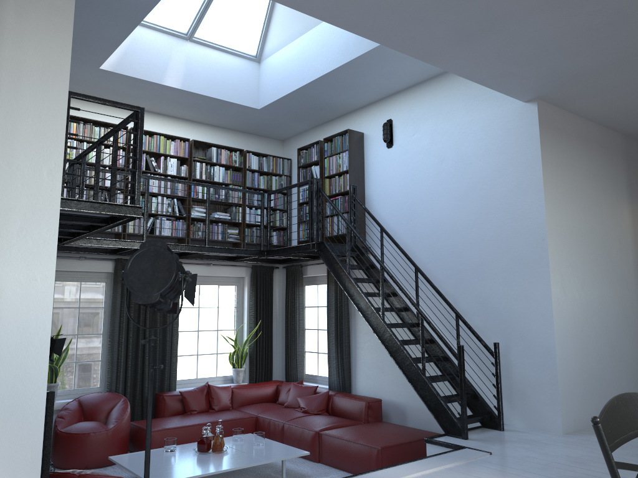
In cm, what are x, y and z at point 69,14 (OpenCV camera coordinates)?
(-128, -104, 284)

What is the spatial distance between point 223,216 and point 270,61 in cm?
234

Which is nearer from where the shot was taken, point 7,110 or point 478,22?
point 7,110

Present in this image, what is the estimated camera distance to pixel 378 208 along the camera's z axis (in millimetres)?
7394

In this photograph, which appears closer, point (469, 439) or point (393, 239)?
point (469, 439)

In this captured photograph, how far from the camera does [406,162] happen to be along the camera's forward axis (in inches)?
278

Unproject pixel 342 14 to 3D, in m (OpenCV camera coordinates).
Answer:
(0.17, -1.49, 4.05)

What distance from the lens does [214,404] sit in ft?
23.9

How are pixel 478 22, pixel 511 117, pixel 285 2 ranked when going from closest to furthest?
pixel 285 2 → pixel 478 22 → pixel 511 117

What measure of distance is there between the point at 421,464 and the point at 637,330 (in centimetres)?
376

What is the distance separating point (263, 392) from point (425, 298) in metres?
2.95

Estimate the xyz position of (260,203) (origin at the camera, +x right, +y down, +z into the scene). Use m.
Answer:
(-0.83, -0.19, 7.86)

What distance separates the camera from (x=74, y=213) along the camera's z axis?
467 cm

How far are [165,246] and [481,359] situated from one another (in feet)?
13.2

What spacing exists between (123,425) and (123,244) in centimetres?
207

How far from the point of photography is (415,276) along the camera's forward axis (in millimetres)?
6362

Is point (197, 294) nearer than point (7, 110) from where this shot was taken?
No

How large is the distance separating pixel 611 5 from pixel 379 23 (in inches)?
65.3

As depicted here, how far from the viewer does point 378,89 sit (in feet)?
23.7

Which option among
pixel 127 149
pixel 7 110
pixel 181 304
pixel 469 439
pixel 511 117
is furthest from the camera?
pixel 127 149

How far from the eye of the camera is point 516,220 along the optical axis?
5.75 meters

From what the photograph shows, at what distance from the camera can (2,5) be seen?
8.69 ft

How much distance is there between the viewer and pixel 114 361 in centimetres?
711
